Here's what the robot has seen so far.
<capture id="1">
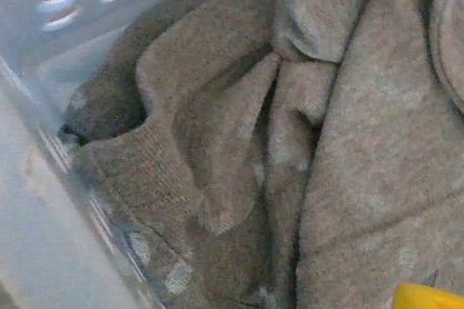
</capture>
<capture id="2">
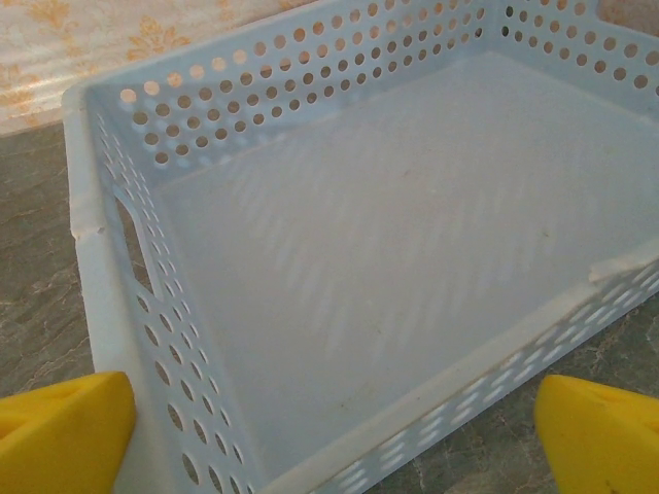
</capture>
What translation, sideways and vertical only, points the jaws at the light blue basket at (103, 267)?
2.9 inches to the left and 0.4 inches up should do it.
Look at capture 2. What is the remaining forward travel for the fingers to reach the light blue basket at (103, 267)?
About 1.7 inches, forward only.
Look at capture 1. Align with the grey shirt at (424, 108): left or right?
Easy: right.
